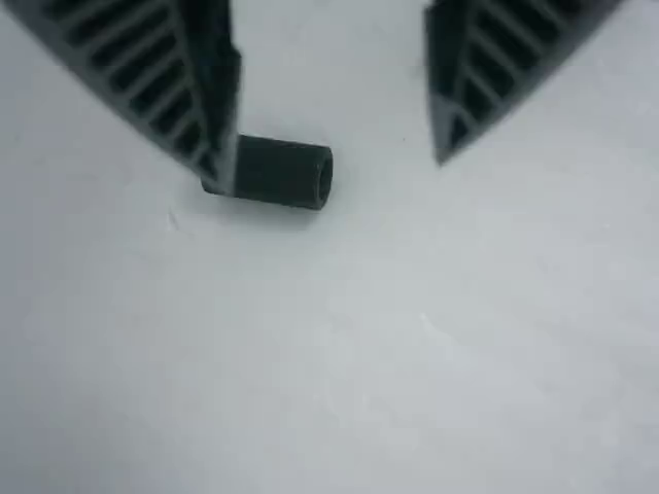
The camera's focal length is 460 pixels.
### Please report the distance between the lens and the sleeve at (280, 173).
21.3cm

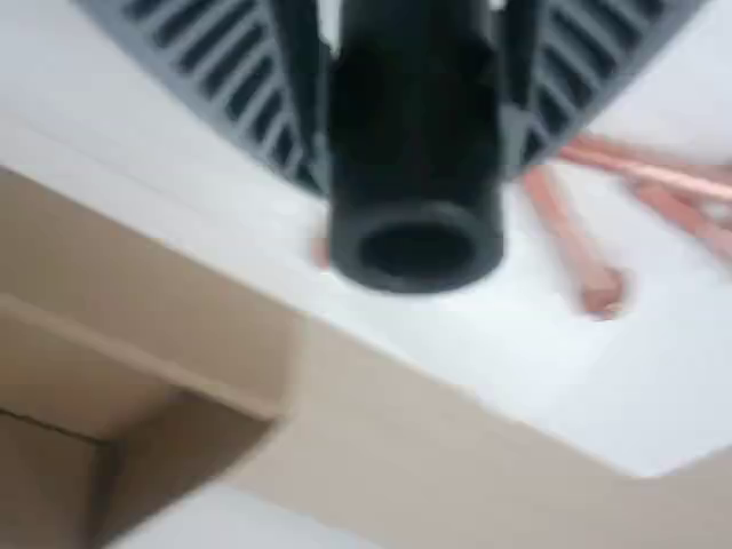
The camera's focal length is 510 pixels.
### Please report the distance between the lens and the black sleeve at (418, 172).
11.5cm

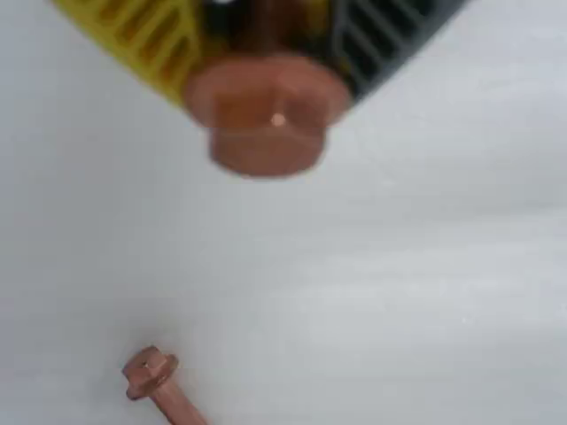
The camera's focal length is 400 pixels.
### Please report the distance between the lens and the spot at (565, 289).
23.5cm

